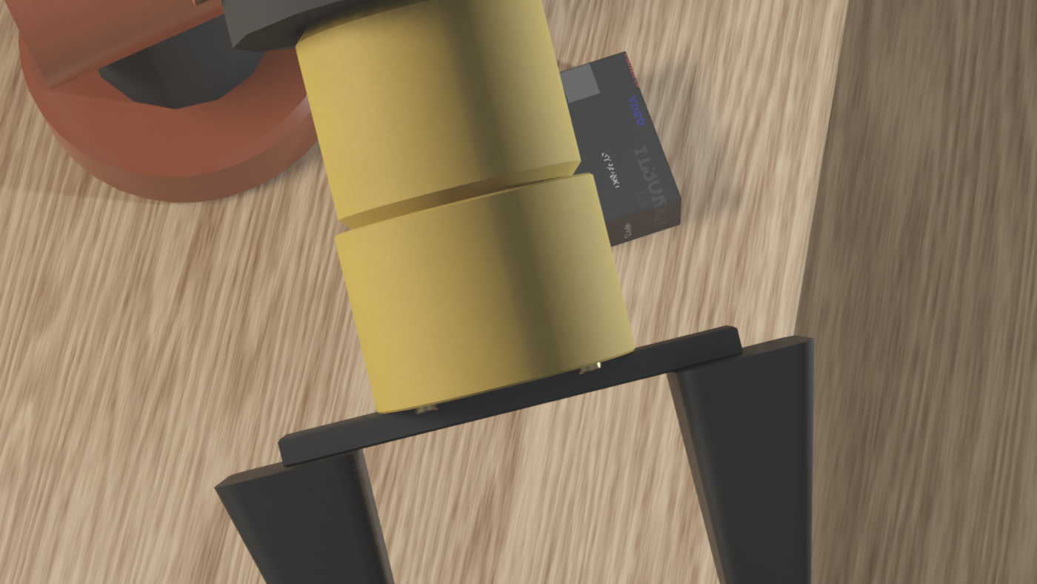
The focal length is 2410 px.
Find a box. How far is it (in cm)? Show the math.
Position in the image: (621, 149)
Endpoints: (581, 65), (645, 235)
Span in pixels = √((645 - 581)² + (235 - 65)²) = 182 px
Real span ≈ 7.2 cm
Distance from the camera = focal length · real span / span in pixels = 2410 · 7.2 / 182 = 95.3 cm
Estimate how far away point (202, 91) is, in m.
0.937
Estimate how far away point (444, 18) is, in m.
0.479
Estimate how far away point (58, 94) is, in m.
0.951
